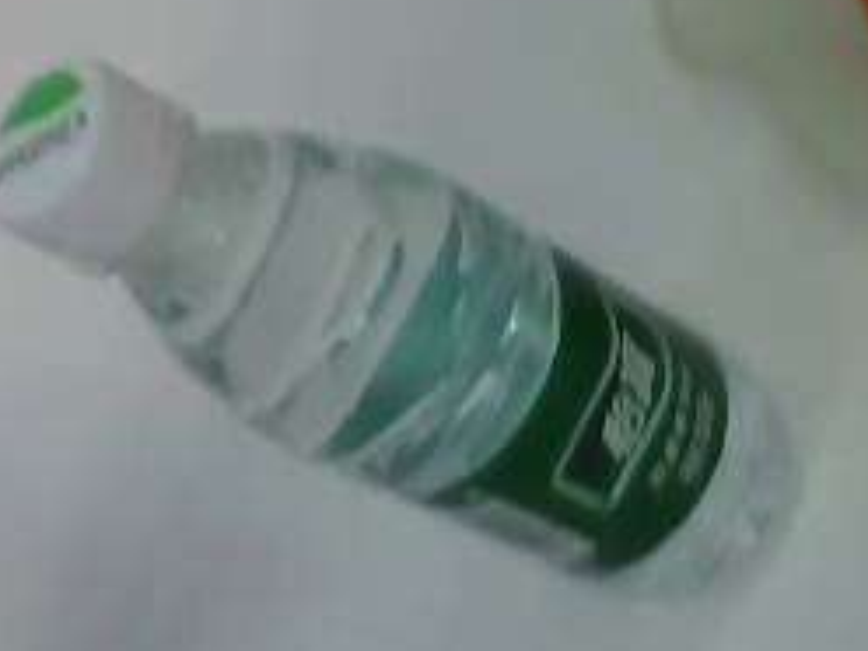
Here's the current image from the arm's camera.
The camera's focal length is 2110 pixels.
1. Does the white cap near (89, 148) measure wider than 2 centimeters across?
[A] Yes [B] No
A
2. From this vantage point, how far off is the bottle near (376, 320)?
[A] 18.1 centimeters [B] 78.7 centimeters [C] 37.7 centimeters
C
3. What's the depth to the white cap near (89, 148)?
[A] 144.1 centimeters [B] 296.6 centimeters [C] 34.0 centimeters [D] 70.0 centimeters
C
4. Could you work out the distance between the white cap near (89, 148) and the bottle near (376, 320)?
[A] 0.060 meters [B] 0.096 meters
A
